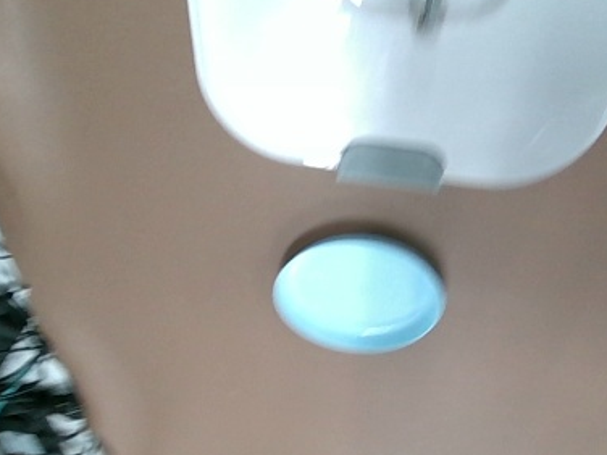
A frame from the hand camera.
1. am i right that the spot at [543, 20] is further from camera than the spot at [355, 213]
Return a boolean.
False
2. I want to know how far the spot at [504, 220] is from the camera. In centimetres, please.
~60.5 cm.
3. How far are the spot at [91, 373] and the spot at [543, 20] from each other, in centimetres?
~81.8 cm.
